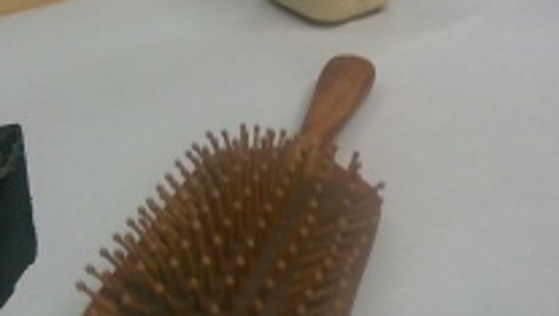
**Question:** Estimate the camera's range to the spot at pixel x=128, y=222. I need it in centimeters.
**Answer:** Roughly 25.3 cm.

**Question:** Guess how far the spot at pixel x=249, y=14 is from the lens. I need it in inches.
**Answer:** That's 17.1 in.

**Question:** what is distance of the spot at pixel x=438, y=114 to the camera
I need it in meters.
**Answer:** Its depth is about 0.335 m.

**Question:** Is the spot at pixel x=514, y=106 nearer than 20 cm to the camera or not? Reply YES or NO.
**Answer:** NO

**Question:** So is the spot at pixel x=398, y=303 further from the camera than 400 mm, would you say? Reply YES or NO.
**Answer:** NO

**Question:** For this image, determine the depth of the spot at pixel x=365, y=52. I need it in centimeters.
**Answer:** Looks like 39.3 cm.

